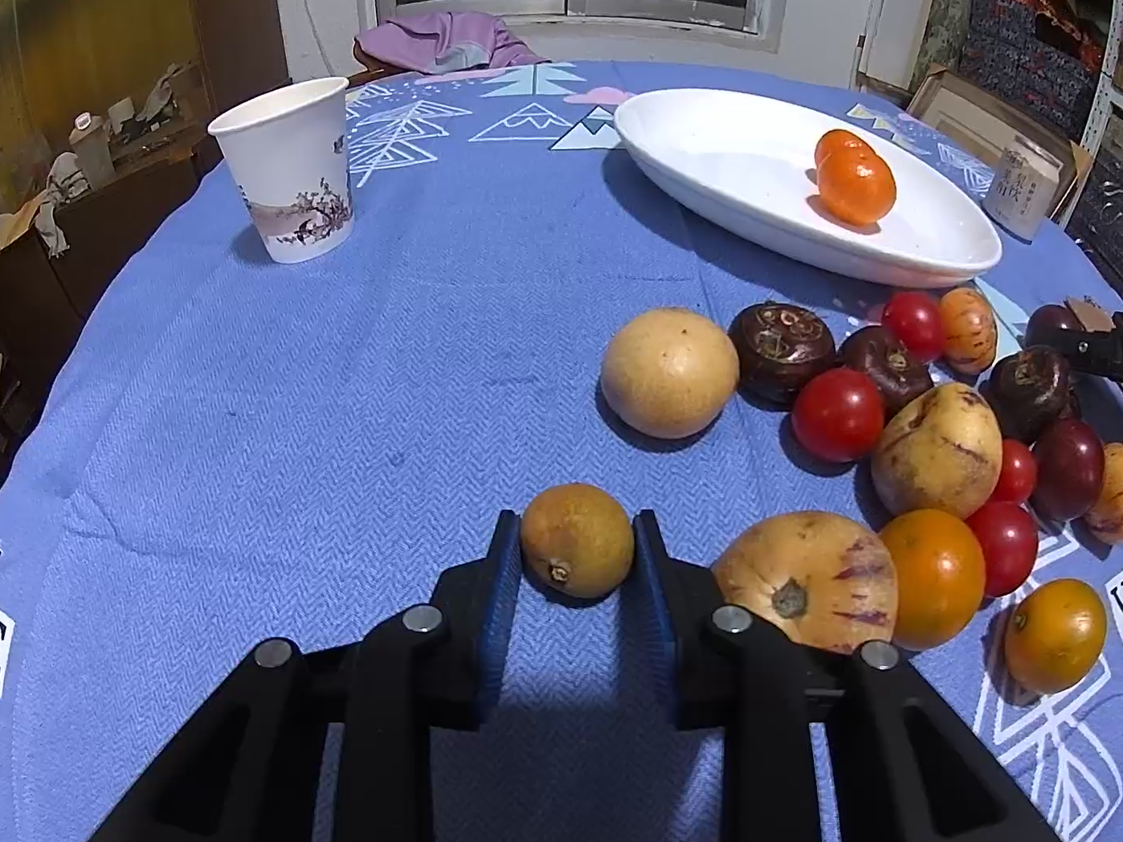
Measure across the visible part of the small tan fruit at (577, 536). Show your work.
True size ≈ 2.7 cm
Edges: (577, 483), (577, 597)
Size in the image = 597 - 483 = 114 px
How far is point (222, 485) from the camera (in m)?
0.13
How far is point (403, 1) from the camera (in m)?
1.00
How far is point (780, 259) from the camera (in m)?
0.22
